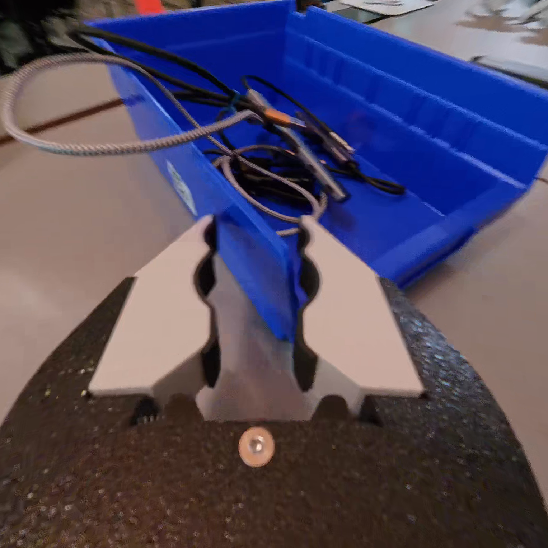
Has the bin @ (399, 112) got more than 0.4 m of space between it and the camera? No
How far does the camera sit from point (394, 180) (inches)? 10.9 in
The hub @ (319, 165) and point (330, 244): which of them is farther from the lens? The hub @ (319, 165)
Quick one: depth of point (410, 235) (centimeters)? 24.2 cm
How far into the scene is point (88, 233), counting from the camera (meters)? 0.219 m
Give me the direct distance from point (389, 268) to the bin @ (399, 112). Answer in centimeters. 17.2 cm
